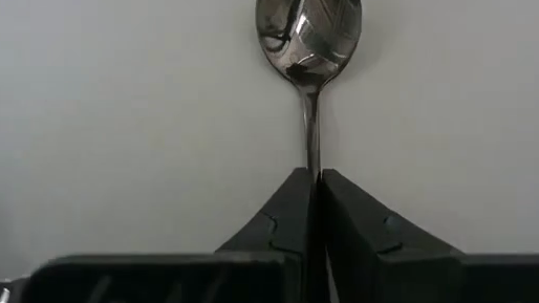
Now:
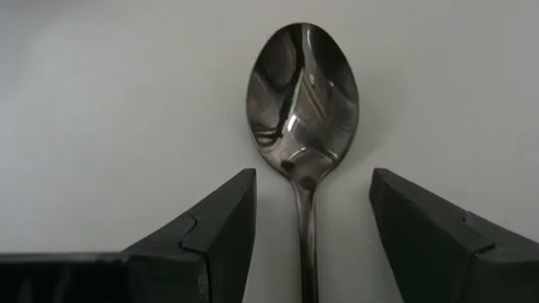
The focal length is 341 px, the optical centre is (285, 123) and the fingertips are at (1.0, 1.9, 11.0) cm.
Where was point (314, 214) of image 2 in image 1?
[317, 117]
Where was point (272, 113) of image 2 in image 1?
[282, 13]
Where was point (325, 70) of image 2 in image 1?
out of view
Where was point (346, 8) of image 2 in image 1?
out of view
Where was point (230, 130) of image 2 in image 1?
[236, 34]
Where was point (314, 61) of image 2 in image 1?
out of view
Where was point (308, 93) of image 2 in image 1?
out of view
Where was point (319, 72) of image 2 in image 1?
out of view
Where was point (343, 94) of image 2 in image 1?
out of view
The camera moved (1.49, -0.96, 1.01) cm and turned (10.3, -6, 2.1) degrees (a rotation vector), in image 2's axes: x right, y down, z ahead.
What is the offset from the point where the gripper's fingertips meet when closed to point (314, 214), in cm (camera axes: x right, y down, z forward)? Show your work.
In image 1: (317, 117)
Lens distortion: small
Corrected for the turn = (317, 117) rotated by (-10.3, 6, -2.1) degrees = (355, 177)
Parallax in x = 355 - 314 = 41 px
Pixels from centre = 355 - 285 = 70 px
Depth = (focal length × move right - pixels from centre × move ahead) / parallax = (341 × 1.49 - 70 × 1.01) / 41 = (508.09 - 70.7) / 41 = 437.39 / 41 = 10.7 cm
Right of the camera = (x - centre x) × depth / focal length = (314 - 285) × 10.7 / 341 = 0.9 cm
Down from the camera = (y - centre y) × depth / focal length = (214 - 123) × 10.7 / 341 = 2.9 cm
From the fingertips = (right, down, depth) - fingertips = (0.9, 2.9, 10.7) - (1.0, 1.9, 11.0) = (-0.1, 1.0, -0.3) cm
Is that point where the fingertips would close? yes
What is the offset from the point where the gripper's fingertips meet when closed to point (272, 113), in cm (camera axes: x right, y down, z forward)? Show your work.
In image 1: (282, 13)
Lens distortion: small
Corrected for the turn = (282, 13) rotated by (-10.3, 6, -2.1) degrees = (315, 77)
Parallax in x = 315 - 272 = 43 px
Pixels from centre = 315 - 285 = 30 px
Depth = (focal length × move right - pixels from centre × move ahead) / parallax = (341 × 1.49 - 30 × 1.01) / 43 = (508.09 - 30.3) / 43 = 477.79 / 43 = 11.1 cm
Right of the camera = (x - centre x) × depth / focal length = (272 - 285) × 11.1 / 341 = -0.4 cm
Down from the camera = (y - centre y) × depth / focal length = (113 - 123) × 11.1 / 341 = -0.3 cm
From the fingertips = (right, down, depth) - fingertips = (-0.4, -0.3, 11.1) - (1.0, 1.9, 11.0) = (-1.4, -2.2, 0.1) cm
Is that point where the fingertips would close? no
